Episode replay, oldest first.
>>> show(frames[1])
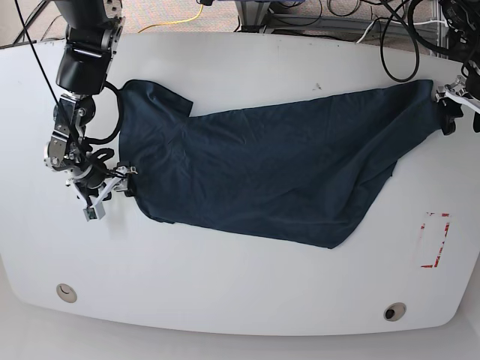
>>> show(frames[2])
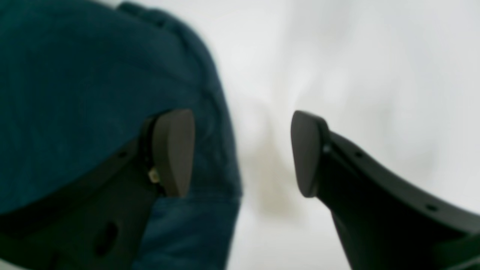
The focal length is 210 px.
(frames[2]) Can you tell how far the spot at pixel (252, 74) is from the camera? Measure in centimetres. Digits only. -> 16.5
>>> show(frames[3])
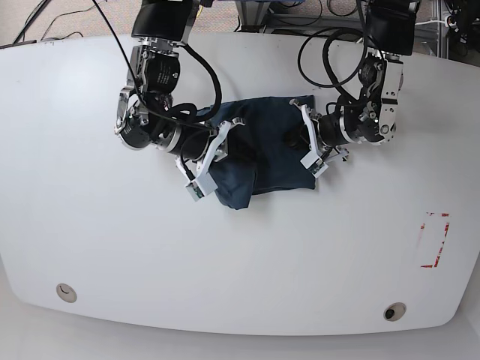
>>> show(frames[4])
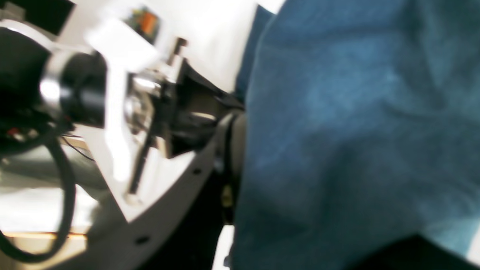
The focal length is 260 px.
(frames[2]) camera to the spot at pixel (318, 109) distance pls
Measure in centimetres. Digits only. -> 16.5
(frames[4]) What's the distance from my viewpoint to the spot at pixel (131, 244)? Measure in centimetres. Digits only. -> 5.7
